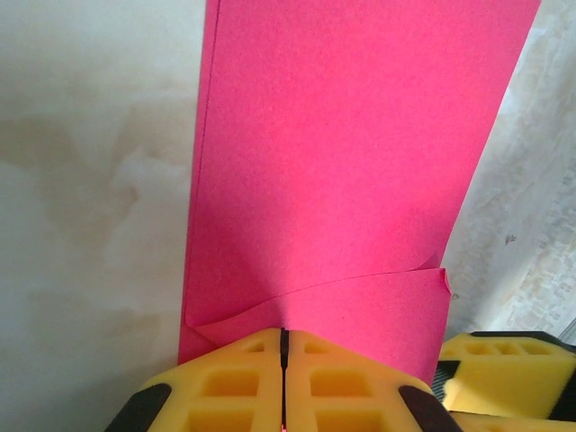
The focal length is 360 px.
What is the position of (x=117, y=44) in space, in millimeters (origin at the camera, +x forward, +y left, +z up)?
(49, 23, 24)

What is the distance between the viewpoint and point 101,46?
0.05m

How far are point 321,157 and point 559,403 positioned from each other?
0.15 metres

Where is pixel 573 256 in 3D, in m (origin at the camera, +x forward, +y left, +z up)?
(0.321, -0.267, -0.034)

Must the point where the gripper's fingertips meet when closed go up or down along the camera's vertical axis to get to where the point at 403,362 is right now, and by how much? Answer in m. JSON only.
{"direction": "down", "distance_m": 0.022}

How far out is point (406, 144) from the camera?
99 mm

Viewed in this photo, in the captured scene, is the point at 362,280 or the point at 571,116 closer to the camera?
the point at 362,280

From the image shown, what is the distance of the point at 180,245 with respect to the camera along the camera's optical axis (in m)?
0.07

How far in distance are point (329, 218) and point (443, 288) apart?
8.5cm

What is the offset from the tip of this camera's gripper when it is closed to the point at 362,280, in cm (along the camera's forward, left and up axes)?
(1.6, -2.4, 1.5)

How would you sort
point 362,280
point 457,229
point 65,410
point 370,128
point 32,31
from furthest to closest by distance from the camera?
point 457,229, point 362,280, point 370,128, point 65,410, point 32,31

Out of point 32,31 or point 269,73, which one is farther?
point 269,73

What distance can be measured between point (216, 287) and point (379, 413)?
0.128ft

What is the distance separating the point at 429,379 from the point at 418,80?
12.0 centimetres

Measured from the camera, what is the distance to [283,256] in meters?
0.09

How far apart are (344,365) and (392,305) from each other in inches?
2.40

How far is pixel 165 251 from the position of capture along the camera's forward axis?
0.07m

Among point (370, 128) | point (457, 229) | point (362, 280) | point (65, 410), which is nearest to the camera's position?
point (65, 410)

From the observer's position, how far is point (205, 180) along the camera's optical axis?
65 millimetres

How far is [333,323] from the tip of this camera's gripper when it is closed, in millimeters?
21

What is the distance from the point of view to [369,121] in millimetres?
86

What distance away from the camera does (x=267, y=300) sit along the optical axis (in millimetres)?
87

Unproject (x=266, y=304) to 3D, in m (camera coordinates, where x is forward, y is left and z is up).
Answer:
(0.087, 0.004, -0.021)

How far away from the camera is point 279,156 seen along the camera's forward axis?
0.241 ft

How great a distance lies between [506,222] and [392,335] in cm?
9.3

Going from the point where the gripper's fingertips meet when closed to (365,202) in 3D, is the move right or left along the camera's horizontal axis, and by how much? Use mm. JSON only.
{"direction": "right", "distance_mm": 22}

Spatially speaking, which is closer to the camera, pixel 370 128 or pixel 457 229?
pixel 370 128
